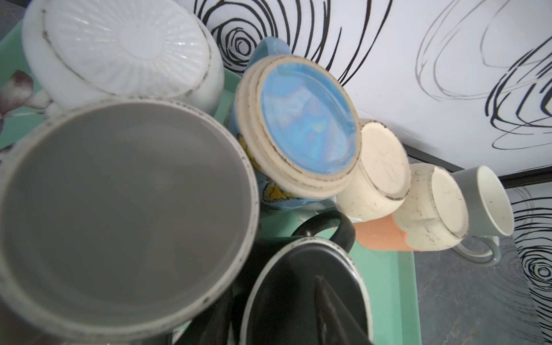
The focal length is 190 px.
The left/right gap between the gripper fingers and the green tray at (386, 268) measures 6.0 in right.
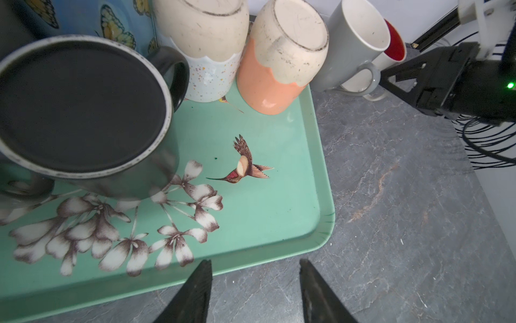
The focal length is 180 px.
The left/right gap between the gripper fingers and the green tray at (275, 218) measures 0.9 in right.
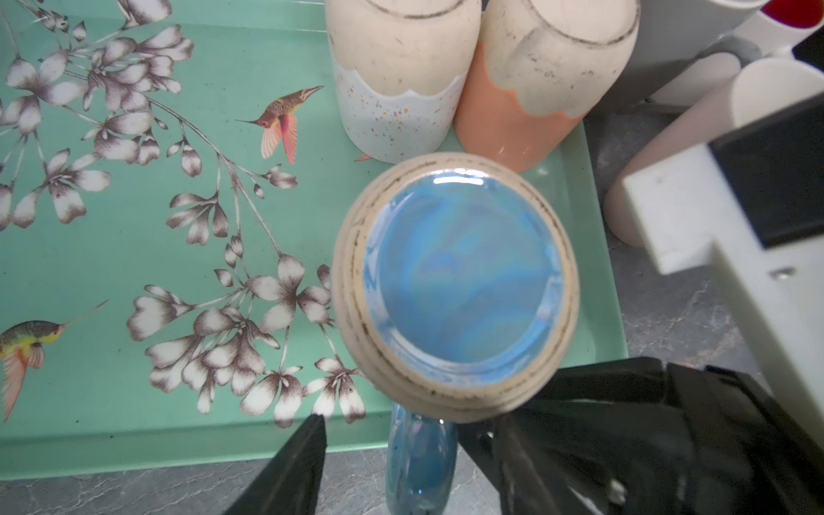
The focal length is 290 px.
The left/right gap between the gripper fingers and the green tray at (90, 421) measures 7.4 in left.
